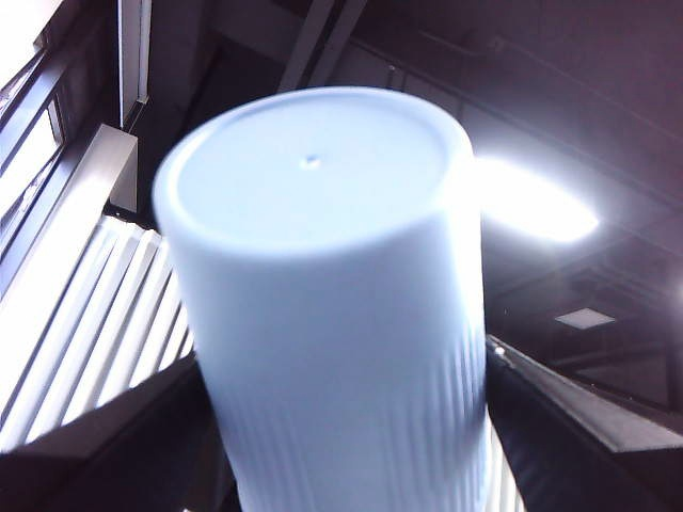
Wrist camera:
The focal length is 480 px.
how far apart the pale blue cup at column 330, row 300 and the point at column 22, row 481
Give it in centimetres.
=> 4.9 cm
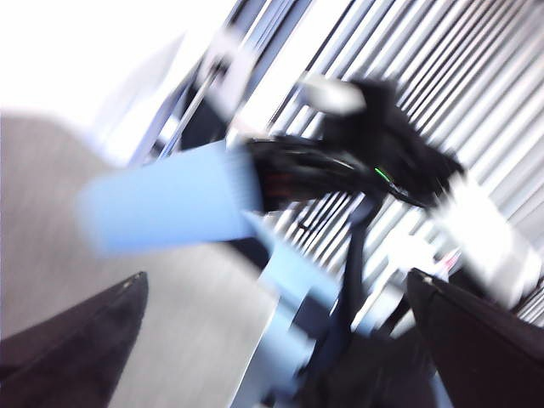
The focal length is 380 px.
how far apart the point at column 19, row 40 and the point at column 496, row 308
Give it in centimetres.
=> 97.0 cm
